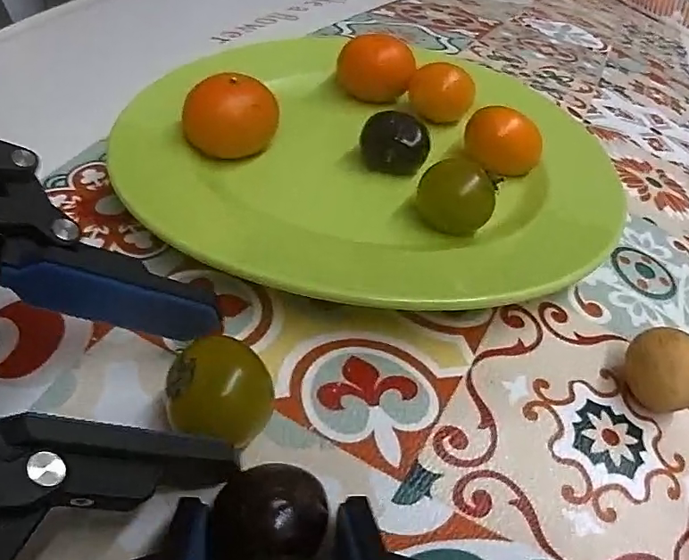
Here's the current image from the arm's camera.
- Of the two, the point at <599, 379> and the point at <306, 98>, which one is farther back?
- The point at <306, 98>.
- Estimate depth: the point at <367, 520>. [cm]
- 10.1 cm.
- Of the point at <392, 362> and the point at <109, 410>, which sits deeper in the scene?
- The point at <392, 362>.
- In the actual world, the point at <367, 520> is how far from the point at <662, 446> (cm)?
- 10.7 cm.
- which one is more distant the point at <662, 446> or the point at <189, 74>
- The point at <189, 74>.
